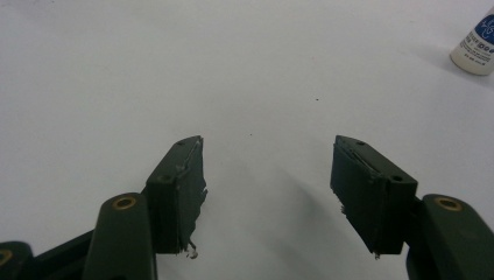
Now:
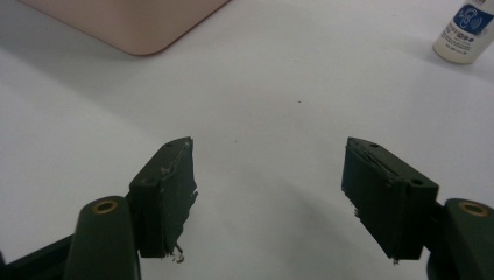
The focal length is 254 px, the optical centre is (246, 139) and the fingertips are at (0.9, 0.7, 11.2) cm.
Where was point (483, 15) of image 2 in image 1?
out of view
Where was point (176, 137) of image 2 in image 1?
[184, 134]
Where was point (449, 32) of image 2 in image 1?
[469, 41]
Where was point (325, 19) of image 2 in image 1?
[341, 20]
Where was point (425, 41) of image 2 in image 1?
[442, 50]
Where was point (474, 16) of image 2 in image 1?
out of view
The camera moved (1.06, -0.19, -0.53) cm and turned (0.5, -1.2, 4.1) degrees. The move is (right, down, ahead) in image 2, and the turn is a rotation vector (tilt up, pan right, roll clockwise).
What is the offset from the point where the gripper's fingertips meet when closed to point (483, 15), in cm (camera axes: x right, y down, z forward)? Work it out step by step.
In image 1: out of view, so can't triangulate
Estimated depth ≈ 16.2 cm
Right of the camera = (x − centre x) × depth ÷ focal length = (483 − 246) × 16.2 ÷ 254 = 15.1 cm
Down from the camera = (y − centre y) × depth ÷ focal length = (15 − 139) × 16.2 ÷ 254 = -7.9 cm
From the fingertips = (right, down, depth) − fingertips = (15.1, -7.9, 16.2) − (0.9, 0.7, 11.2) = (14.2, -8.6, 5.0) cm
Between the fingers? no
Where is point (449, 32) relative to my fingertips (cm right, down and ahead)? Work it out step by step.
In image 1: (469, 41)
Lens distortion: small
Corrected for the turn = (469, 41) rotated by (-0.5, 1.2, -4.1) degrees = (470, 26)
Disparity in x = 470 − 449 = 21 px
Pixels from centre = 470 − 246 = 224 px
Depth = (focal length × move right − pixels from centre × move ahead) ÷ disparity = (254 × 1.06 − 224 × (-0.53)) ÷ 21 = (269.24 − (-118.72)) ÷ 21 = 387.96 ÷ 21 = 18.5 cm
Right of the camera ≈ 14.9 cm
Down from the camera ≈ -7.9 cm
From the fingertips = (right, down, depth) − fingertips = (14.9, -7.9, 18.5) − (0.9, 0.7, 11.2) = (14.0, -8.6, 7.3) cm
Between the fingers? no
